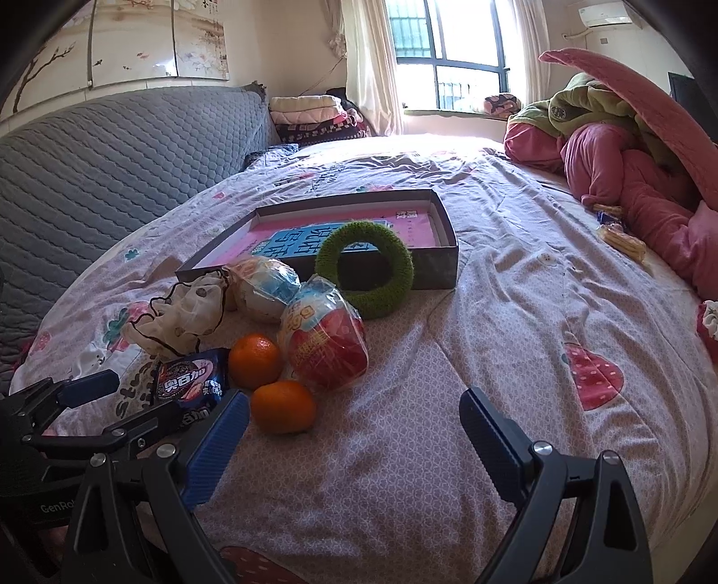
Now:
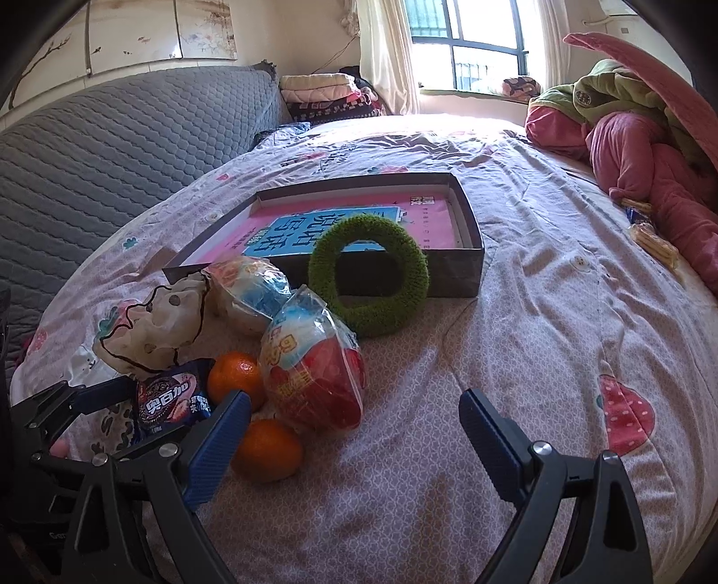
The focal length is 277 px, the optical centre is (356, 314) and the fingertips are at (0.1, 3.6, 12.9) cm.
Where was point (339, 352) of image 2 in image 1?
[347, 317]
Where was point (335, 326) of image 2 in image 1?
[343, 300]
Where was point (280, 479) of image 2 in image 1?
[296, 433]
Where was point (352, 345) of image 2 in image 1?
[357, 316]
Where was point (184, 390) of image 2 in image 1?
[201, 374]
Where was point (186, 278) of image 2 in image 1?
[205, 276]
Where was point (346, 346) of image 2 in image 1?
[352, 315]
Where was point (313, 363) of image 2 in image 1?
[328, 325]
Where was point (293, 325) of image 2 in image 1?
[310, 299]
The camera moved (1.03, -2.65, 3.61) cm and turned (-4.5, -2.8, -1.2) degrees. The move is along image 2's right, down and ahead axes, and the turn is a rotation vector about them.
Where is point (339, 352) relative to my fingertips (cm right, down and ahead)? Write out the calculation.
Same point in image 1: (347, 317)
Lens distortion: small
With the camera's turn undone = (347, 317) rotated by (4.5, 2.8, 1.2) degrees = (361, 295)
Parallax in y = 295 - 352 = -57 px
Pixels from centre = 295 - 314 = -19 px
Depth = (focal length · move down - pixels from centre · move ahead) / parallax = (277 · (-2.65) - (-19) · 3.61) / (-57) = (-734.05 - (-68.59)) / (-57) = -665.46 / (-57) = 11.7 cm
Right of the camera = (x - centre x) · depth / focal length = (339 - 356) · 11.7 / 277 = -0.7 cm
Down from the camera = (y - centre y) · depth / focal length = (352 - 314) · 11.7 / 277 = 1.6 cm
From the fingertips = (right, down, depth) - fingertips = (-0.7, 1.6, 11.7) - (0.1, 3.6, 12.9) = (-0.8, -2.0, -1.2) cm
Would the fingertips close on that exact spot? no
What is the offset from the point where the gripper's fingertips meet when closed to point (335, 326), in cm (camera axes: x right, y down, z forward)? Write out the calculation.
Same point in image 1: (343, 300)
Lens distortion: small
With the camera's turn undone = (343, 300) rotated by (4.5, 2.8, 1.2) degrees = (357, 278)
Parallax in y = 278 - 326 = -48 px
Pixels from centre = 278 - 314 = -36 px
Depth = (focal length · move down - pixels from centre · move ahead) / parallax = (277 · (-2.65) - (-36) · 3.61) / (-48) = (-734.05 - (-129.96)) / (-48) = -604.09 / (-48) = 12.6 cm
Right of the camera = (x - centre x) · depth / focal length = (335 - 356) · 12.6 / 277 = -1.0 cm
Down from the camera = (y - centre y) · depth / focal length = (326 - 314) · 12.6 / 277 = 0.5 cm
From the fingertips = (right, down, depth) - fingertips = (-1.0, 0.5, 12.6) - (0.1, 3.6, 12.9) = (-1.1, -3.1, -0.3) cm
Would the fingertips close on that exact spot? no
